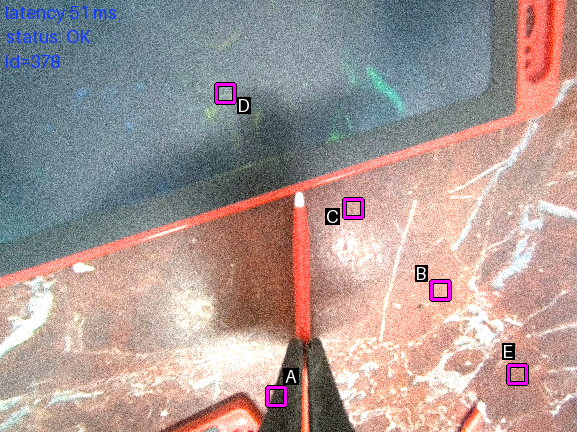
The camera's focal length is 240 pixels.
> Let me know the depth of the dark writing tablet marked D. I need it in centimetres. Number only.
7.1
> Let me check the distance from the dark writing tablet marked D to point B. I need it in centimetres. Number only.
10.9
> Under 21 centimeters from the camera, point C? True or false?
true
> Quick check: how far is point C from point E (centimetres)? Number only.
13.1
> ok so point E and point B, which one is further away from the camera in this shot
point E
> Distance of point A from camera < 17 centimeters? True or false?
true
